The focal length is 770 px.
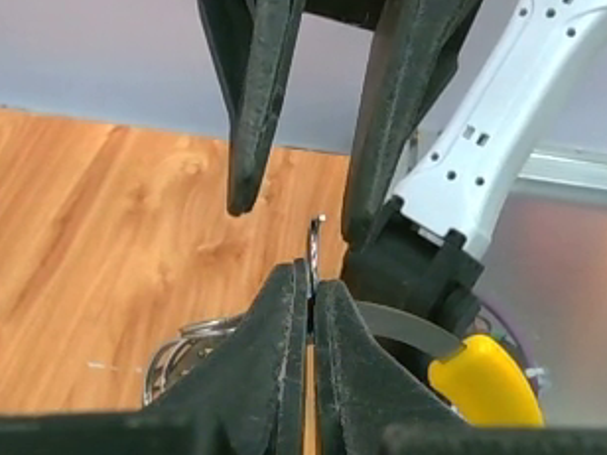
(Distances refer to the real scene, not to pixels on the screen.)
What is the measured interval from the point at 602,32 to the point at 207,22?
0.364 m

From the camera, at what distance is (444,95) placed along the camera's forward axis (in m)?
0.800

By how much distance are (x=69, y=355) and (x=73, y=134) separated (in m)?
0.277

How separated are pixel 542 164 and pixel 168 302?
411 mm

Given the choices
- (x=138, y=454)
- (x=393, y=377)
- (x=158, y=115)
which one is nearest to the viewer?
(x=138, y=454)

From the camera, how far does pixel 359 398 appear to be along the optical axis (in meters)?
0.086

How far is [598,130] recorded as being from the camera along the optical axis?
78.5 cm

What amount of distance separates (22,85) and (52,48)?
68 millimetres

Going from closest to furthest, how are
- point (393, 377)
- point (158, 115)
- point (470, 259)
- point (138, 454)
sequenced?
point (138, 454) → point (393, 377) → point (470, 259) → point (158, 115)

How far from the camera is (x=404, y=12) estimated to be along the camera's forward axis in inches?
5.86

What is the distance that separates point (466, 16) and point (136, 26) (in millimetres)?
686

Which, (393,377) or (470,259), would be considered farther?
(470,259)

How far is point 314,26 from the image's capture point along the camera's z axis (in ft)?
2.514

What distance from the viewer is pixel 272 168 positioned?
76.4 centimetres

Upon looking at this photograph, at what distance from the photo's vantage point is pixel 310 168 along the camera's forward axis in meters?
0.768

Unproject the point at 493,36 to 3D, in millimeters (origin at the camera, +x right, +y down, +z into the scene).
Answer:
(187, -188, 746)

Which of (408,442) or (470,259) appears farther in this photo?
(470,259)

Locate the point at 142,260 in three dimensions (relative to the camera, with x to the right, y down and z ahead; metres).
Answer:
(-0.137, 0.028, 0.662)

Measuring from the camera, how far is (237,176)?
0.145 meters

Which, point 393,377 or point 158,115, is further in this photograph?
point 158,115

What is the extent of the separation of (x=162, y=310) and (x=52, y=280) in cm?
9.7

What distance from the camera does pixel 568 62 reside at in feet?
1.546

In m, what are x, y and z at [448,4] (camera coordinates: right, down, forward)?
(0.027, -0.042, 0.144)
